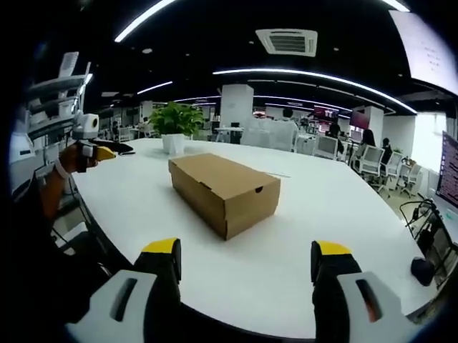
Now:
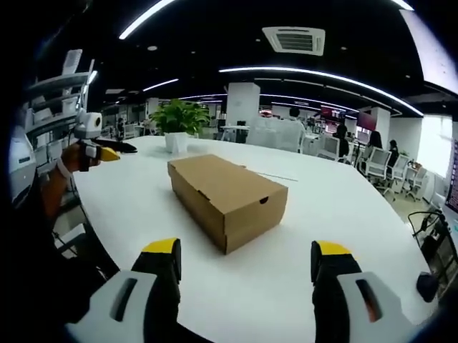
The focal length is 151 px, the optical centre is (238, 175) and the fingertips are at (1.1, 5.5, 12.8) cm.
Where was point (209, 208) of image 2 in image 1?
[210, 196]
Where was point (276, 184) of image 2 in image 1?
[270, 177]
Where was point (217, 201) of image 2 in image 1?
[217, 190]
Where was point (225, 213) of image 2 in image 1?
[225, 199]
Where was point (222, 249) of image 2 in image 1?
[222, 235]
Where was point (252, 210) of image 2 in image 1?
[248, 198]
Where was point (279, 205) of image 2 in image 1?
[273, 196]
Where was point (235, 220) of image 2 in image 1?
[233, 206]
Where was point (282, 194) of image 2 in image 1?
[275, 185]
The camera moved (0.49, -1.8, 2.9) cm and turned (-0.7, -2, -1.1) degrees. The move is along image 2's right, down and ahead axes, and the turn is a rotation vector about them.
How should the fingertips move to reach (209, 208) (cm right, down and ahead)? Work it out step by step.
In image 1: (210, 196)
Lens distortion: too large to triangulate
Depth by eye ≈ 23.0 cm
Right of the camera ≈ -4.5 cm
Down from the camera ≈ 5.2 cm
Offset = (right, down, depth) − fingertips = (-4.5, 5.2, 23.0) − (1.1, 5.5, 12.8) = (-5.6, -0.3, 10.2) cm
If I closed now, would that point be between the fingertips? no
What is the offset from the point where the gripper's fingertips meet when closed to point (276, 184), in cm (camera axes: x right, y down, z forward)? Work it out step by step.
In image 1: (270, 177)
Lens distortion: small
With the camera's turn undone = (270, 177) rotated by (0.7, 2, 1.1) degrees = (276, 176)
Shift in y = 176 − 184 = -8 px, too small to triangulate
Depth by eye ≈ 30.1 cm
Right of the camera ≈ 7.8 cm
Down from the camera ≈ 1.9 cm
Offset = (right, down, depth) − fingertips = (7.8, 1.9, 30.1) − (1.1, 5.5, 12.8) = (6.7, -3.6, 17.3) cm
If I closed now, would that point be between the fingertips? no
